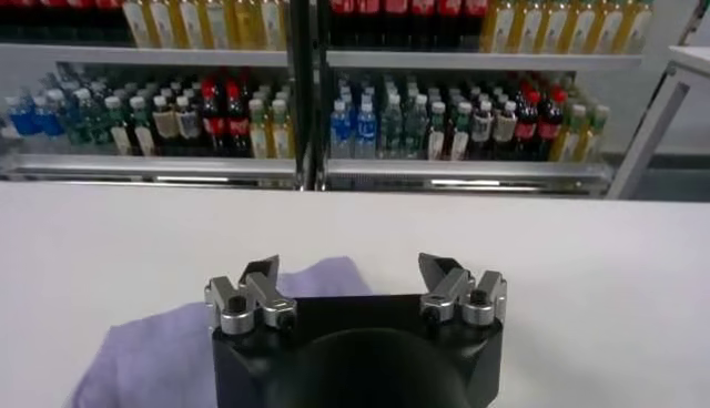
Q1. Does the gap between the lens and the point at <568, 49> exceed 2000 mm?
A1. no

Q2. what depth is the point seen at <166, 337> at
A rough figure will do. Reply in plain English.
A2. Estimated at 211 mm.

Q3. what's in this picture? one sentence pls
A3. A black gripper with metal fingers is over a white table with a crumpled light purple cloth on it, and shelves of bottled drinks stand behind.

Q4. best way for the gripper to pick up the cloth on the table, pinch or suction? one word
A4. Pinch

